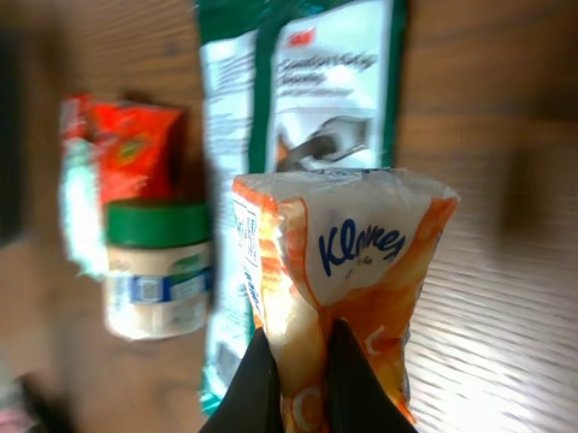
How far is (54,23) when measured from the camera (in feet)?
1.49

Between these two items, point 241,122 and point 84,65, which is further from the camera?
point 84,65

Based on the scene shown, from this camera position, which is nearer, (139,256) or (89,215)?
(139,256)

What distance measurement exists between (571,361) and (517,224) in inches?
2.05

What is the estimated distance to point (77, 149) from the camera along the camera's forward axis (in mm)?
393

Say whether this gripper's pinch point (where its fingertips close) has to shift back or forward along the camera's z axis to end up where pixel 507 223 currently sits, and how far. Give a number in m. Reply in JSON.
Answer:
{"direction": "forward", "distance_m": 0.054}

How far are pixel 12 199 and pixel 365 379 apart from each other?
2.140 feet

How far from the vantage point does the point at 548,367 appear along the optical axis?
5.64 inches

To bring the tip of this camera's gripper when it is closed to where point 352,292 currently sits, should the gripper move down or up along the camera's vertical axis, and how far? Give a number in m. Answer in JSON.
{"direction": "up", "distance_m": 0.018}

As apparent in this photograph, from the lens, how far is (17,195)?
572mm

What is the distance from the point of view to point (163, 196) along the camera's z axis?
0.958 feet

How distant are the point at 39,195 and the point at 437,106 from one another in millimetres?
569

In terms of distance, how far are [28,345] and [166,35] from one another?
0.63 m

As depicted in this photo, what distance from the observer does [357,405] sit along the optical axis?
0.197 feet

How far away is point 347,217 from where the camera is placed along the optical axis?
77 millimetres

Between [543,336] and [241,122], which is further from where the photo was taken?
[241,122]

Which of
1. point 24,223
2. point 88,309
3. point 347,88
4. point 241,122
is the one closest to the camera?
point 347,88

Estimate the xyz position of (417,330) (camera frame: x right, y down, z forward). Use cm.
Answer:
(5.9, 5.2, 17.8)

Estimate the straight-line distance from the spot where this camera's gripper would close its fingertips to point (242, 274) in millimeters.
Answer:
145

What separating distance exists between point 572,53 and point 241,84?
157 millimetres

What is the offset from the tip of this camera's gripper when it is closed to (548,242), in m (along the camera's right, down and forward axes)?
(0.093, -0.025, 0.045)

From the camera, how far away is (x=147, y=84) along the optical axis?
12.66 inches

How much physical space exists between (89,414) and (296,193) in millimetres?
547

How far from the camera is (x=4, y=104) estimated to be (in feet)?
1.78

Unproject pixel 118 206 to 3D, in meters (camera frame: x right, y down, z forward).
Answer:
(-0.102, -0.006, 0.235)

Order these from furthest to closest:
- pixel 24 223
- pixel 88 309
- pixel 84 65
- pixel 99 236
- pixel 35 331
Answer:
pixel 35 331, pixel 24 223, pixel 88 309, pixel 84 65, pixel 99 236

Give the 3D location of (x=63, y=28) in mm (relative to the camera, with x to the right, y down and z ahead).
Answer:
(-254, -212, 438)
